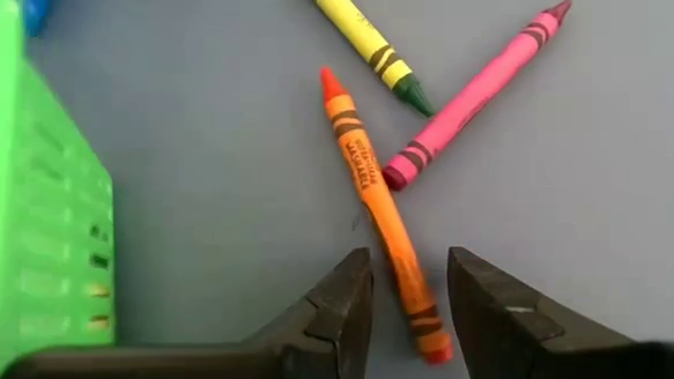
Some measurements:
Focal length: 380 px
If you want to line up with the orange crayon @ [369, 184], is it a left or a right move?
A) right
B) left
B)

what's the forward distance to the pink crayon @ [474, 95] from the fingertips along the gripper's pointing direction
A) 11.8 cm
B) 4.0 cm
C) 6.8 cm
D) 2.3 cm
D)

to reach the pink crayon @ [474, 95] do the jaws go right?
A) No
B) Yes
B)

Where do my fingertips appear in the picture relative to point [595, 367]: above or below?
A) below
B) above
B)

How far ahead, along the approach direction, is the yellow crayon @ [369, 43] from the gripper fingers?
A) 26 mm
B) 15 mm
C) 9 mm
A)

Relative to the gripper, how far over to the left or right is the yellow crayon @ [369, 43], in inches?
Left: 0.4 in

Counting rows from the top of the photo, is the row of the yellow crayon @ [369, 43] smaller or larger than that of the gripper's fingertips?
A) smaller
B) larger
A)

